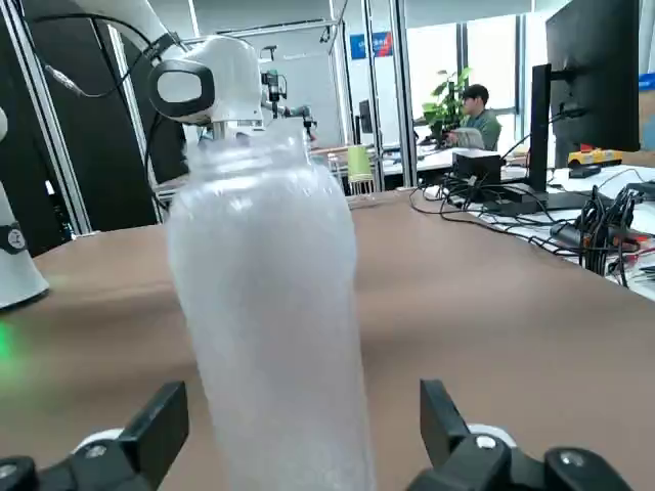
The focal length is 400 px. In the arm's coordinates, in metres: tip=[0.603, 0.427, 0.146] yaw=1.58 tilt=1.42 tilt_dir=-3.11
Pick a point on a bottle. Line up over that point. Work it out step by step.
Bottle: at (271, 307)
Going straight down, the gripper lands: below the picture
Error right in the picture: about -0.011 m
Error up in the picture: about 0.013 m
Picture right, in the arm's axes = (cos(yaw), sin(yaw)) = (cos(1.58), sin(1.58)) = (-0.009, 1.000)
Picture up, in the arm's axes = (-sin(yaw), cos(yaw)) = (-1.000, -0.009)
Move = error right * picture right + error up * picture up = -0.011 * (-0.009, 1.000) + 0.013 * (-1.000, -0.009) = (-0.013, -0.011) m
Goal = tip + move = (0.603, 0.427) + (-0.013, -0.011) = (0.590, 0.416) m
Distance to move = sqrt((-0.013)^2 + (-0.011)^2) = 0.017 m
Lined up to begin with (within 0.02 m)? 0.017 < 0.02, so yes
